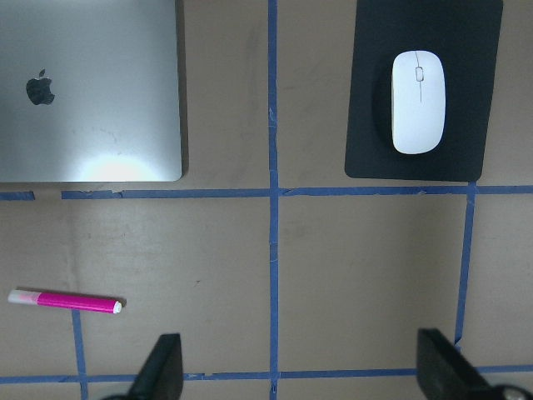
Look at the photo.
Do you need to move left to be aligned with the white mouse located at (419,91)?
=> No
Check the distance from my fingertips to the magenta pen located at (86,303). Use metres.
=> 0.394 meters
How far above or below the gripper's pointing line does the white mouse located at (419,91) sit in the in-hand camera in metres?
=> Up by 0.152 meters
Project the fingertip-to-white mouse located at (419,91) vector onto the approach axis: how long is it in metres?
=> 0.270 meters
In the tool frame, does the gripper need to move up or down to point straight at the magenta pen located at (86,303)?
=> Down
